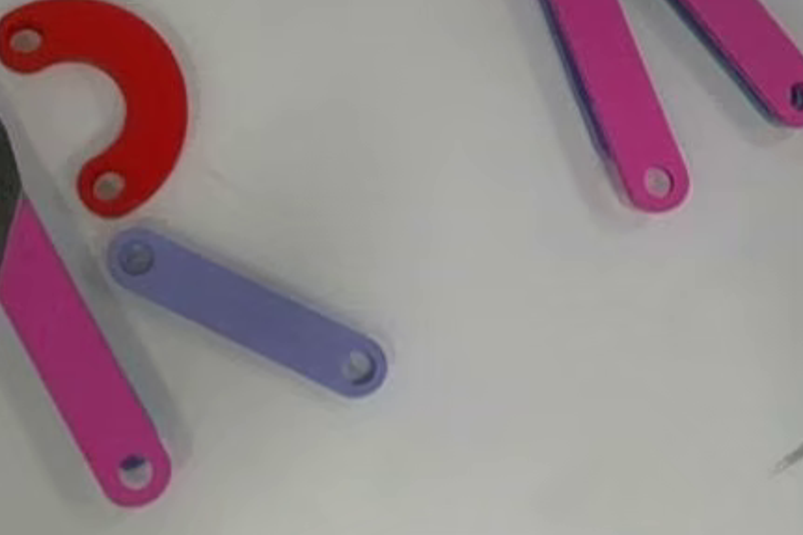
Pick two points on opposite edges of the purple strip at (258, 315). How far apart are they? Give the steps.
True size ≈ 8.9 cm
Opposite edges: (110, 242), (385, 379)
Size in pixels = sqrt((385 - 110)^2 + (379 - 242)^2) = 307 px
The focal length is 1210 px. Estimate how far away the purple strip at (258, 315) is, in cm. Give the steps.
Distance from the camera = focal length * true size / size in pixels = 1210 * 8.9 / 307 = 35.1 cm
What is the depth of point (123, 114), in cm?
35.8
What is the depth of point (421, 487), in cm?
35.1
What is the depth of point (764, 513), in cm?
36.3
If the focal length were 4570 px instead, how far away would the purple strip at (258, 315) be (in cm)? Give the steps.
Distance from the camera = focal length * true size / size in pixels = 4570 * 8.9 / 307 = 132.5 cm
